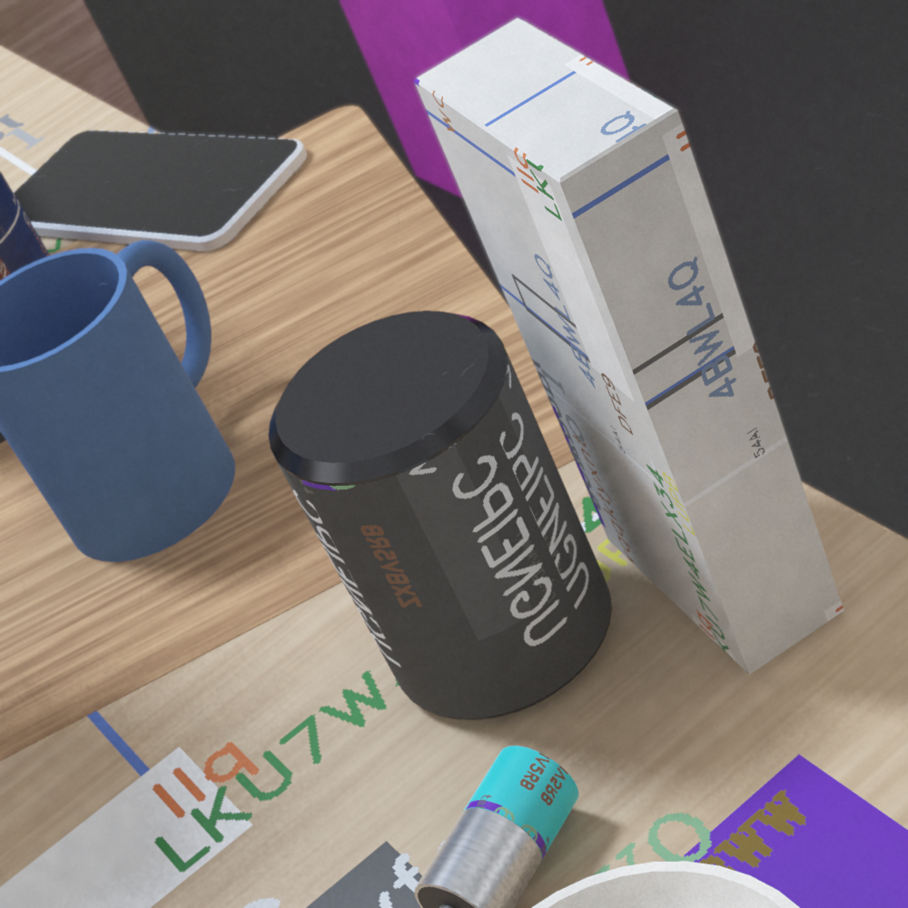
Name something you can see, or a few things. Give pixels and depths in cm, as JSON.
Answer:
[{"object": "can", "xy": [443, 513], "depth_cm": 55.9}, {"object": "mug", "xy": [111, 399], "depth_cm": 70.1}]

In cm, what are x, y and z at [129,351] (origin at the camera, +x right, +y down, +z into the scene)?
(-11.5, -3.6, 70.2)

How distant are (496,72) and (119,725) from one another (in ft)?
0.889

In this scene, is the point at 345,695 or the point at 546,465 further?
the point at 345,695

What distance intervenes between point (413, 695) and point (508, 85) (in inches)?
7.83

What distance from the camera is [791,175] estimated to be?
2.426 m

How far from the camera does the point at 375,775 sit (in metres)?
0.615

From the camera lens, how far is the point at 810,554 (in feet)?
1.900

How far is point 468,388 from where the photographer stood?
55.8 cm

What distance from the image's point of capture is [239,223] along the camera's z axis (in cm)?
89.5

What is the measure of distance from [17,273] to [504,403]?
25.3 centimetres

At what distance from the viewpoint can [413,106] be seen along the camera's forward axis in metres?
2.591

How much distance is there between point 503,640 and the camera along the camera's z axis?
1.937 feet

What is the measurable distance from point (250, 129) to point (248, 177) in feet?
7.066

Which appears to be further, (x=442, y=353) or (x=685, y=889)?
(x=442, y=353)

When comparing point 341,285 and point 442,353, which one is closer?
point 442,353

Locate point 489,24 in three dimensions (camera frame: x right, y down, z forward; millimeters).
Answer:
(43, -512, 2367)

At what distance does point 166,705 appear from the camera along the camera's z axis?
0.674 m
